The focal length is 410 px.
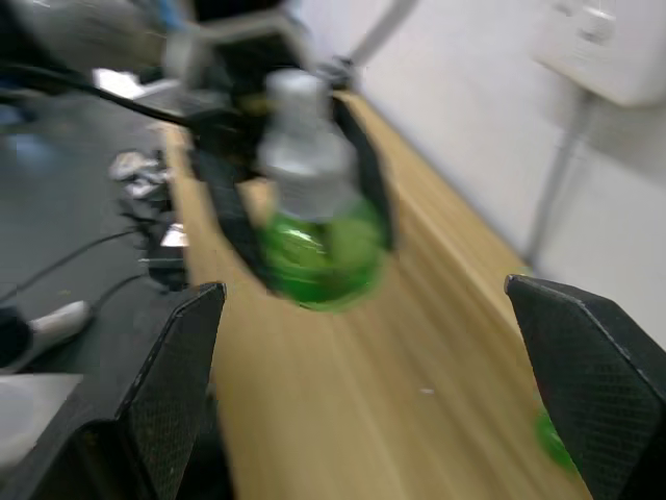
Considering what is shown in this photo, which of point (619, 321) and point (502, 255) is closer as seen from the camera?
point (619, 321)

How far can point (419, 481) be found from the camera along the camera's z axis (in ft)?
0.836

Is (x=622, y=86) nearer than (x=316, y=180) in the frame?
No

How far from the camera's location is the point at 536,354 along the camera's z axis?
89 mm

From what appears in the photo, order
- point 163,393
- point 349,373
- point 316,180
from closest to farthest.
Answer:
point 163,393 < point 316,180 < point 349,373

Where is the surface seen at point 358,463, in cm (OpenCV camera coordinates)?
(1.7, 13.8, 26.5)

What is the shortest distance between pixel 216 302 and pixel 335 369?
0.230 meters

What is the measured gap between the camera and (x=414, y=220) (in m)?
0.416

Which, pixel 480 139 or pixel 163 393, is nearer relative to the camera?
pixel 163 393

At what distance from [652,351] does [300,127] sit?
3.93 inches

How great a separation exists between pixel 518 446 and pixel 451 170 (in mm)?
321

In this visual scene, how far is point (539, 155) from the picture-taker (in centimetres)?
34.5

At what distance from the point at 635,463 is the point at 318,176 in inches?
3.84

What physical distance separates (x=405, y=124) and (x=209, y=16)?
43.8 cm

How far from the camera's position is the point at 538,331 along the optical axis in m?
0.088

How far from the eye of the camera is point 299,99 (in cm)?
11.8

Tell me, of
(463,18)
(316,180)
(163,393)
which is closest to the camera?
(163,393)

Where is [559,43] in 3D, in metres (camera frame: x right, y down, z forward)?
(0.151, -0.138, 0.265)

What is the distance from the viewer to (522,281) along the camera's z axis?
95mm

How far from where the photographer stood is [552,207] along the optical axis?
1.152ft

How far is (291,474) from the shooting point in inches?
10.39

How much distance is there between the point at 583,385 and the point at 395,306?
0.274 m

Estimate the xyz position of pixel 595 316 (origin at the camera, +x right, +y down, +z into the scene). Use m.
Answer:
(0.047, 0.012, 0.073)
